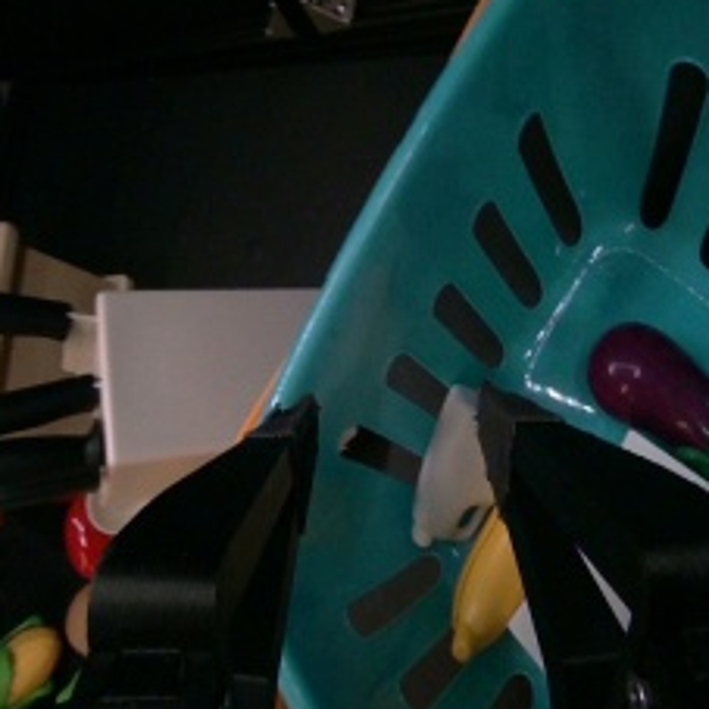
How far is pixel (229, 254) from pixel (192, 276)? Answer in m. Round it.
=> 0.05 m
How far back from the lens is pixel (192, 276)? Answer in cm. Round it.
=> 48 cm
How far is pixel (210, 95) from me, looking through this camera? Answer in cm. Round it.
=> 51 cm
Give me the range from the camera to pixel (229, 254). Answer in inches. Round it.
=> 18 in
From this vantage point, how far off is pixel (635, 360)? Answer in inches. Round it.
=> 10 in
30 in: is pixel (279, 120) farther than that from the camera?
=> No
